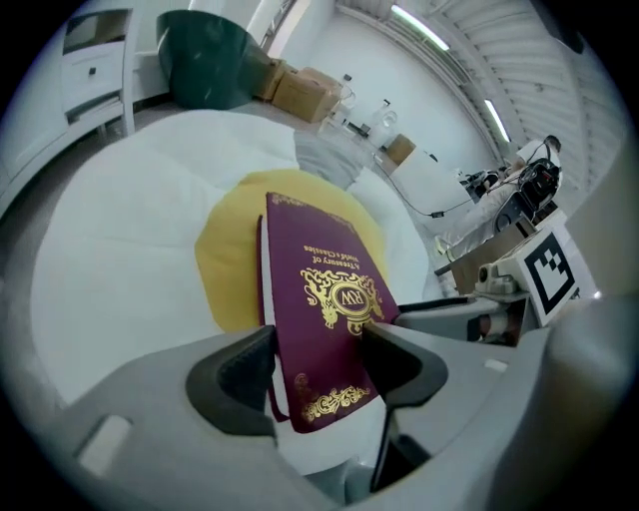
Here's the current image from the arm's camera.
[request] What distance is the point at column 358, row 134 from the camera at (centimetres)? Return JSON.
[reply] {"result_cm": 270.9}
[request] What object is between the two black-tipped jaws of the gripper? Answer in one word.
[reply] Book
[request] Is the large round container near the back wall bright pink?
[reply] No, the container is dark green.
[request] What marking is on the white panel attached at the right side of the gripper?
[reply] It has a black-and-white square marker pattern, like a fiducial tag.
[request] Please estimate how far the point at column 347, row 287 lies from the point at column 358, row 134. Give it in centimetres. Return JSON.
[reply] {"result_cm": 380.3}
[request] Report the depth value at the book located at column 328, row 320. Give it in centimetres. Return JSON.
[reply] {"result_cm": 9.6}
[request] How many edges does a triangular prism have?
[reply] Nine edges
